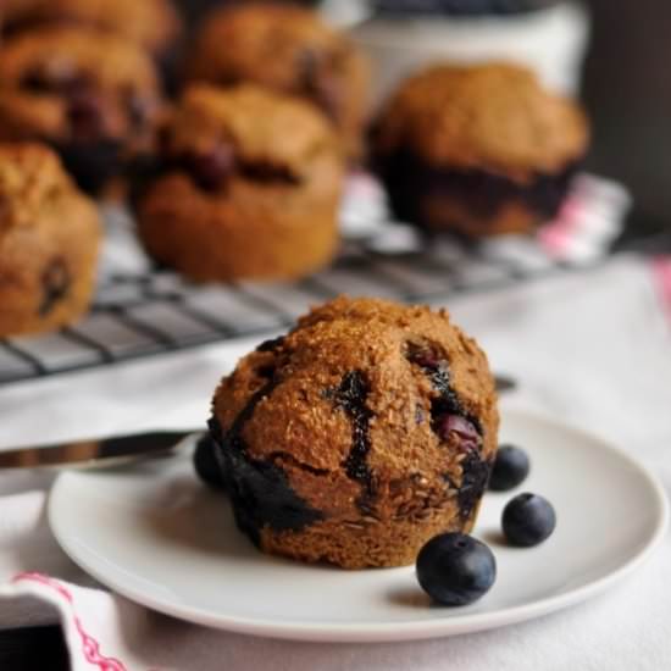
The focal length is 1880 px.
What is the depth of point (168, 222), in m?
0.612
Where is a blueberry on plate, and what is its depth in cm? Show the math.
Pixel: (455, 569)
Endpoints: (417, 565), (495, 574)
Span in pixels = sqrt((495 - 417)^2 + (574 - 565)^2) = 79 px
Actual span: about 1.7 cm
Distance from the camera = focal length * actual span / span in pixels = 1880 * 1.7 / 79 = 40.5 cm
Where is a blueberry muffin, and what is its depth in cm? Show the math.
Pixel: (356, 433)
Endpoints: (229, 494), (488, 372)
Span in pixels = sqrt((488 - 229)^2 + (494 - 372)^2) = 286 px
Actual span: about 6.6 cm
Distance from the camera = focal length * actual span / span in pixels = 1880 * 6.6 / 286 = 43.4 cm
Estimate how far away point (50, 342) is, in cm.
55.8
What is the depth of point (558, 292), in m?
0.640
